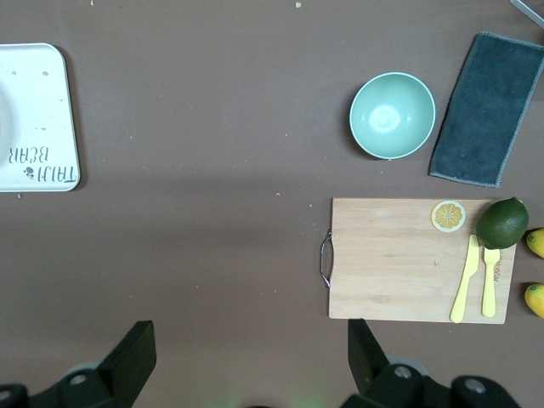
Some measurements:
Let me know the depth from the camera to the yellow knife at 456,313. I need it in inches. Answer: 24.0
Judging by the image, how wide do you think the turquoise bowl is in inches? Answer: 5.3
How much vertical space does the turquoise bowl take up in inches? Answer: 1.7
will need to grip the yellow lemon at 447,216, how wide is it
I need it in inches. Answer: 2.3
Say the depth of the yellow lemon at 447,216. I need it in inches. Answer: 22.7
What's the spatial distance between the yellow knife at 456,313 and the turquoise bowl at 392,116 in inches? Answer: 15.1
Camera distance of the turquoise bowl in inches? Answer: 21.8
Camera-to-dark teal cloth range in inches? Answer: 21.4
